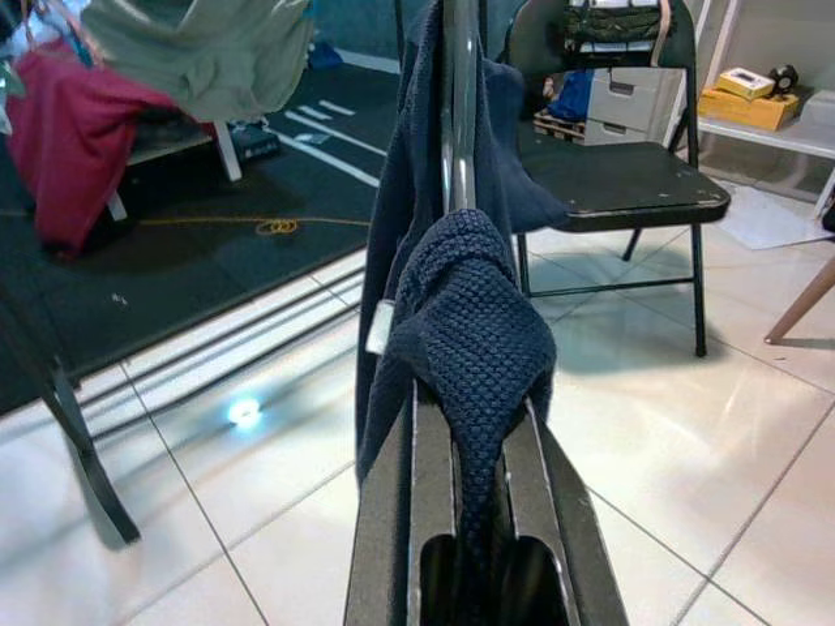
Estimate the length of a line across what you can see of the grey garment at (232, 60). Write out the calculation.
Real size ≈ 28.1 cm
Edges: (105, 60), (305, 60)
Apparent size = 305 − 105 = 200 px
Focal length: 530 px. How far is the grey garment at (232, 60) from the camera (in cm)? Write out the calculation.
Depth = focal length × real size ÷ apparent size = 530 × 28.1 ÷ 200 = 74.5 cm
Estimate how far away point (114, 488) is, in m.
0.971
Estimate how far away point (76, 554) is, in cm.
87.4
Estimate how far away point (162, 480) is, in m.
0.978
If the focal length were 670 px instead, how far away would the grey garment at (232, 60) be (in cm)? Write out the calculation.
Depth = focal length × real size ÷ apparent size = 670 × 28.1 ÷ 200 = 94.1 cm
